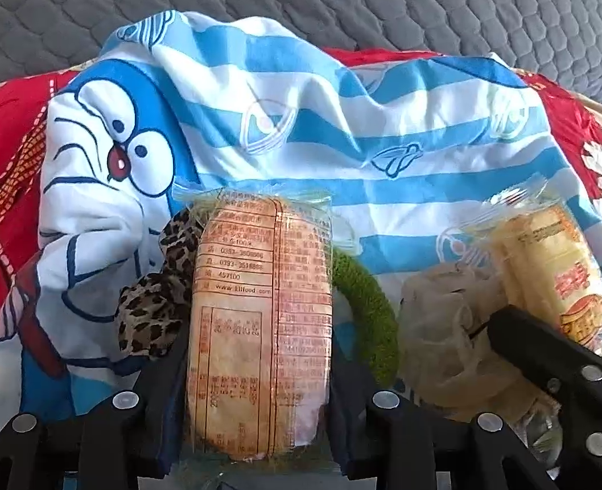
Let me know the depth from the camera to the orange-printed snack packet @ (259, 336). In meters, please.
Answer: 0.091 m
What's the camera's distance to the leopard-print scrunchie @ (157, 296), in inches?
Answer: 4.7 in
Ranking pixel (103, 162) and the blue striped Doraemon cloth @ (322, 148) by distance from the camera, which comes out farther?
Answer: The blue striped Doraemon cloth @ (322, 148)
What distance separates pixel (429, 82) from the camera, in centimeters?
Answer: 17.4 cm
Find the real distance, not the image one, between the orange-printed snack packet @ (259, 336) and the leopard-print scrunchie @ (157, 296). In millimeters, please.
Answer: 50 mm
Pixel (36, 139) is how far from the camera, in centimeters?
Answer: 19.5 cm
